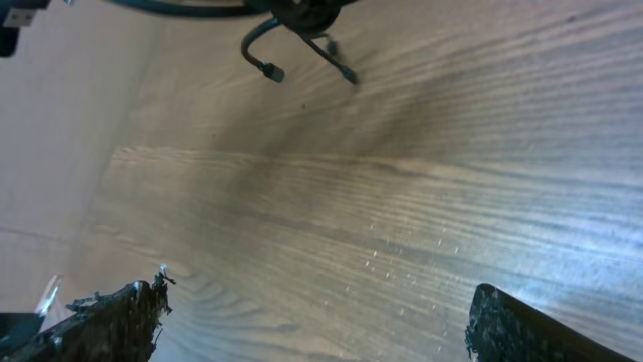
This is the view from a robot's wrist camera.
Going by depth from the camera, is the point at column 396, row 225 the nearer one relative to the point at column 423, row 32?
Yes
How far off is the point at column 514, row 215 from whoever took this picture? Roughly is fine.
0.22 m
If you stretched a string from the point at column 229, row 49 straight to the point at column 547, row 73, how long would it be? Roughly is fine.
0.46 m
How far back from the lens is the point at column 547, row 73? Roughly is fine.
0.23 m
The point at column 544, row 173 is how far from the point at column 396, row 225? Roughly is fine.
0.11 m
